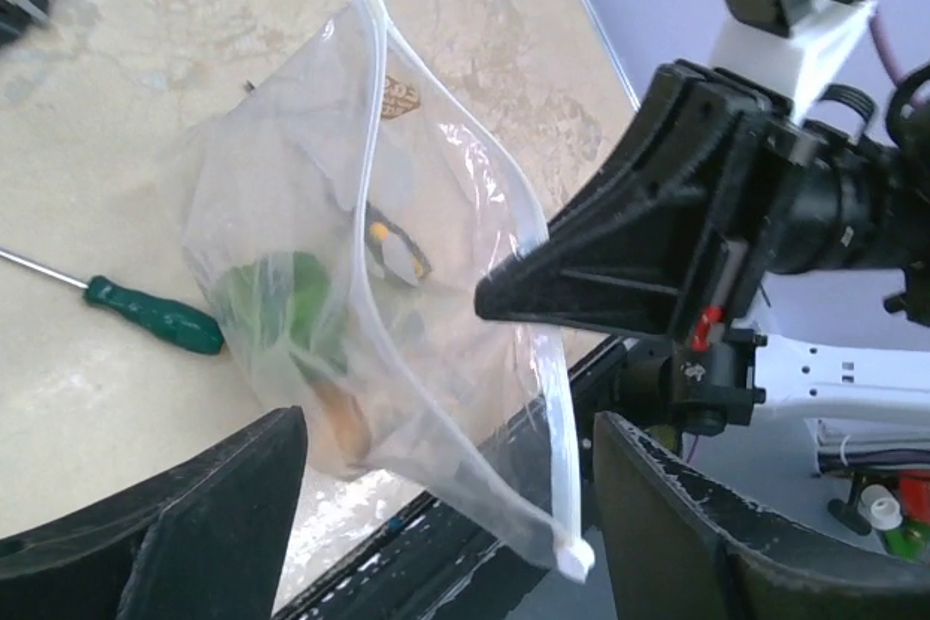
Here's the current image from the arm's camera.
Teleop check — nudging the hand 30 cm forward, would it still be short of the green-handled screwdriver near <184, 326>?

No

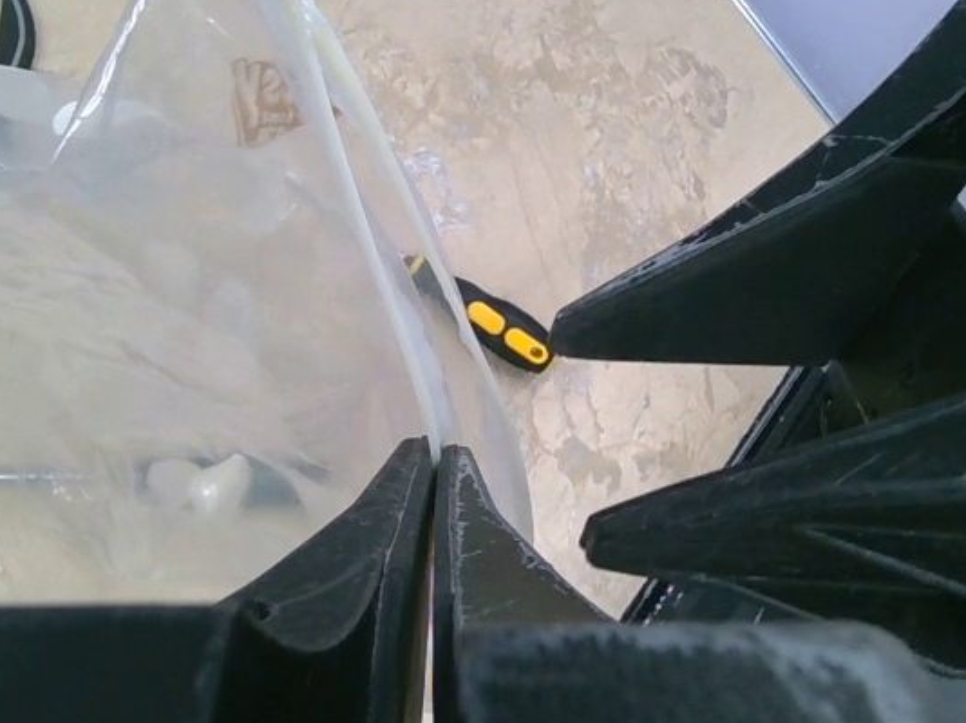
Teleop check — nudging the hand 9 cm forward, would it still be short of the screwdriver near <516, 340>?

Yes

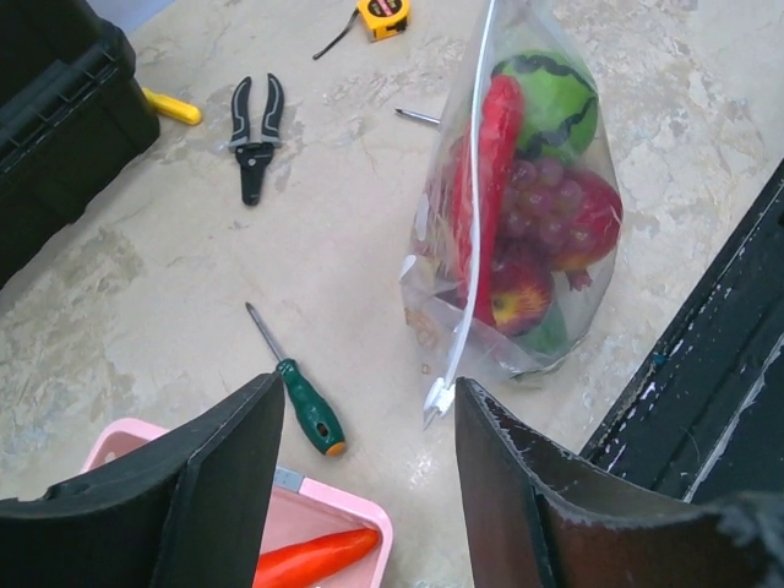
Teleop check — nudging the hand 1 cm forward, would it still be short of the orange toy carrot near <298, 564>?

Yes

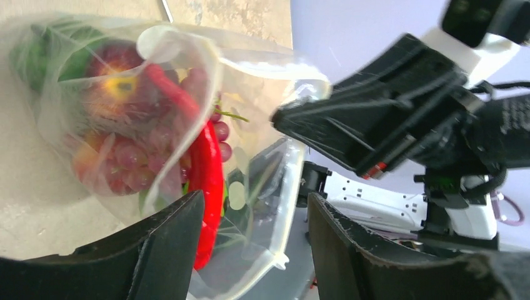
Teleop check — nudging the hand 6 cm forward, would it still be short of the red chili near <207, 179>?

No

